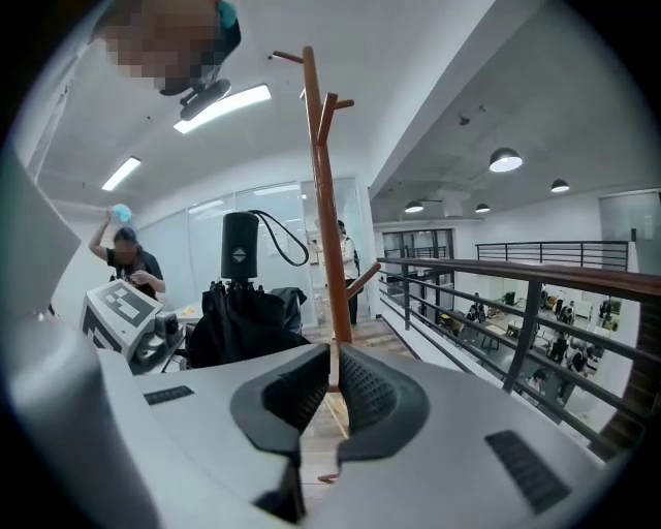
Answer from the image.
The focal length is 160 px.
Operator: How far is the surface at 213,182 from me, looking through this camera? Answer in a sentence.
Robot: The surface at 213,182 has a depth from the camera of 2.16 metres.
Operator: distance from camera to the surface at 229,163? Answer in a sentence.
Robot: By my estimate, the surface at 229,163 is 2.15 metres from the camera.
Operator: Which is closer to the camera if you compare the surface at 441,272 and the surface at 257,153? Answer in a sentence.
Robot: In the comparison between the surface at 441,272 and the surface at 257,153, the closer to the camera is the surface at 257,153.
